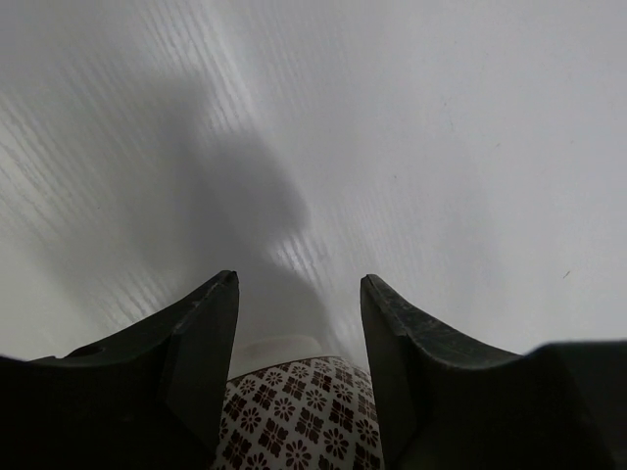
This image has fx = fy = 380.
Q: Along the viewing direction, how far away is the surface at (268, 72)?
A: ~0.153 m
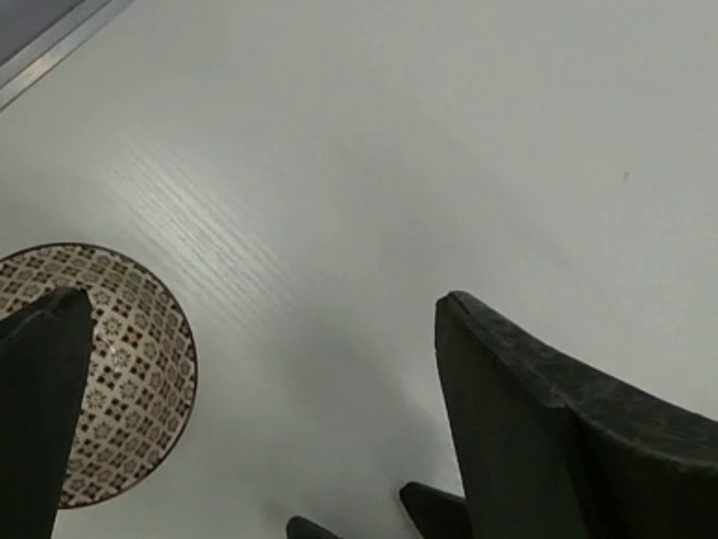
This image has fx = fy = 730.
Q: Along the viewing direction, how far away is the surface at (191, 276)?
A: ~0.387 m
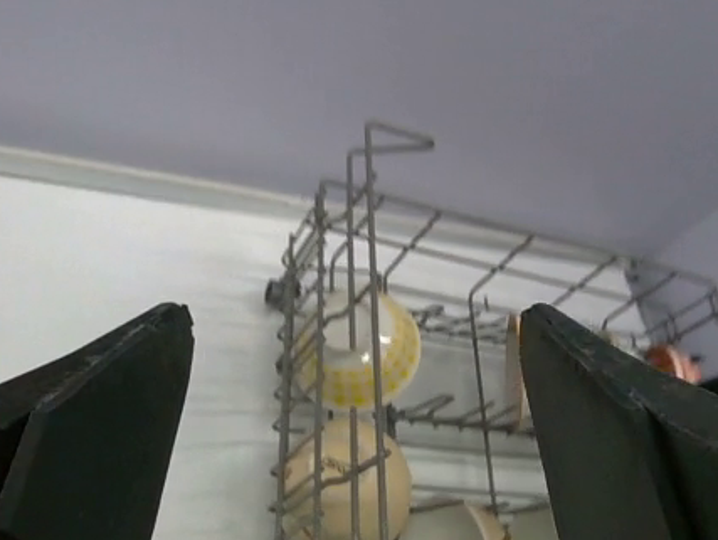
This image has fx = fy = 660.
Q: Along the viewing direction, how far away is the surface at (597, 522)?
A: ~0.092 m
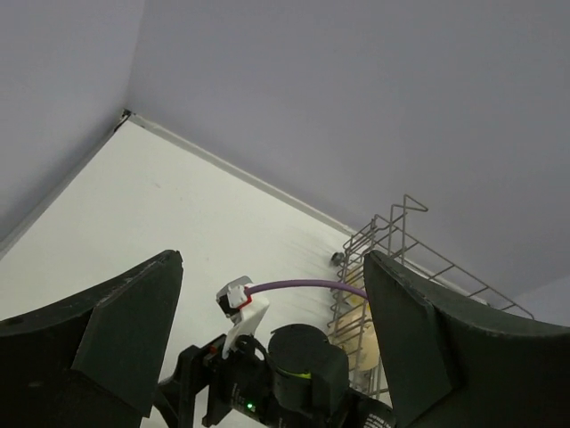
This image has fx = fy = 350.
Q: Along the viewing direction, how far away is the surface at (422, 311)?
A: ~0.087 m
